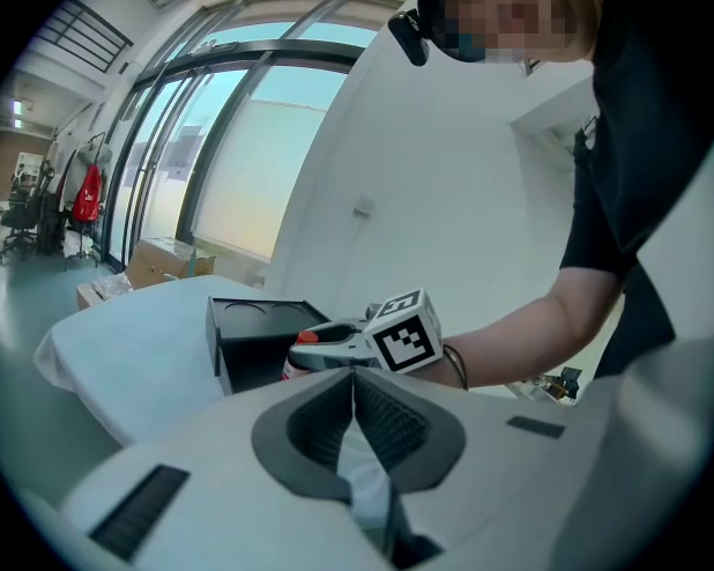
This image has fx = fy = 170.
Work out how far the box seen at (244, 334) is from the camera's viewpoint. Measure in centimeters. 24.8 cm.
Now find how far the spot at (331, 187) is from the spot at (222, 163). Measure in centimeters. 108.1 cm.
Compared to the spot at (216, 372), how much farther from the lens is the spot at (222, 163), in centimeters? 79.4 cm.
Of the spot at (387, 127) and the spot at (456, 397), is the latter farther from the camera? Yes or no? No.
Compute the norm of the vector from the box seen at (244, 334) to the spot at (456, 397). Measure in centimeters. 29.4 cm.
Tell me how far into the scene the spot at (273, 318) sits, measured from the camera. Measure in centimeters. 33.8 cm.
